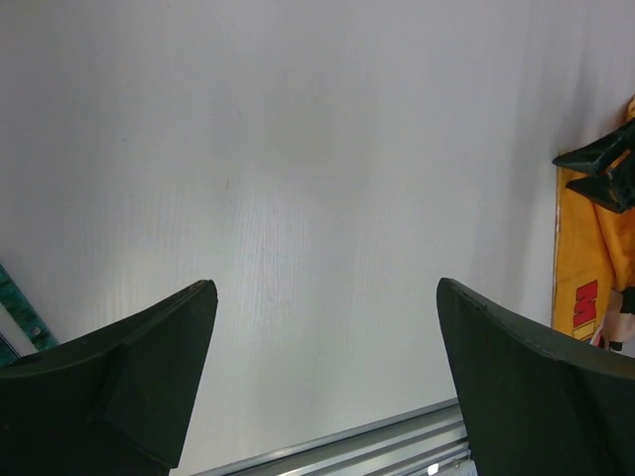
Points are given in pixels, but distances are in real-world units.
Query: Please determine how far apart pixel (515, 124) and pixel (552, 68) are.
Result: approx 11.2cm
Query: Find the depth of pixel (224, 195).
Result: That's 33.5cm.
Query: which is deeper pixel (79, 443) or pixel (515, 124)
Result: My answer is pixel (515, 124).
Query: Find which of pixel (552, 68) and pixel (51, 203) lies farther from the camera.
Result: It would be pixel (552, 68).
